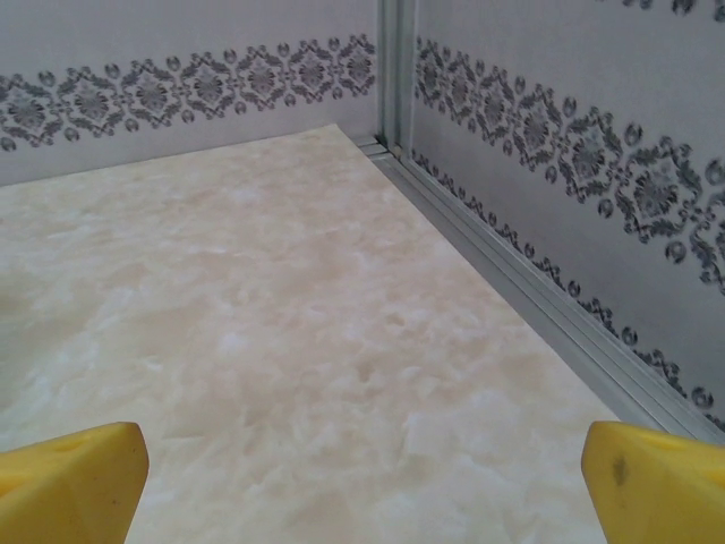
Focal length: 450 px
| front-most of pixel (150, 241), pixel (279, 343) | Pixel (279, 343). |
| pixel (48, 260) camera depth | 36.7 centimetres. |
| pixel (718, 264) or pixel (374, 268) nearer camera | Pixel (718, 264). |
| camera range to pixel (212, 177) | 47.5 centimetres. |
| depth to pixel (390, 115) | 57.8 centimetres. |
